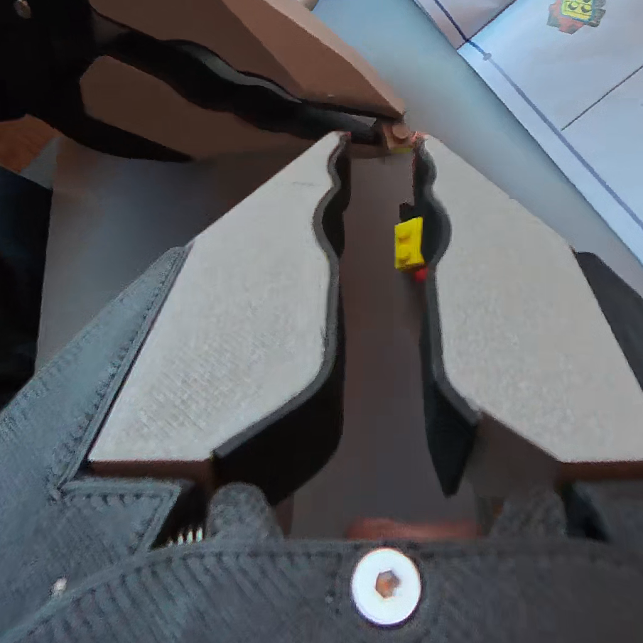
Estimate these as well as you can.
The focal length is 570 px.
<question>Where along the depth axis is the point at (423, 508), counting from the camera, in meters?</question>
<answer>Around 0.167 meters.</answer>
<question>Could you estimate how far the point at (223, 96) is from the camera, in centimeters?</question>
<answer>Around 16.1 centimeters.</answer>
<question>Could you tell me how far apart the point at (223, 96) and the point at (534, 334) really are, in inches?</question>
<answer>Around 4.8 inches.</answer>
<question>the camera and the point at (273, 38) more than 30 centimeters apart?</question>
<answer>No.</answer>
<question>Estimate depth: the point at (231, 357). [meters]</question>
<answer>Around 0.080 meters.</answer>
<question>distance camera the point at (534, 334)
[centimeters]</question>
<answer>Around 7.9 centimeters.</answer>
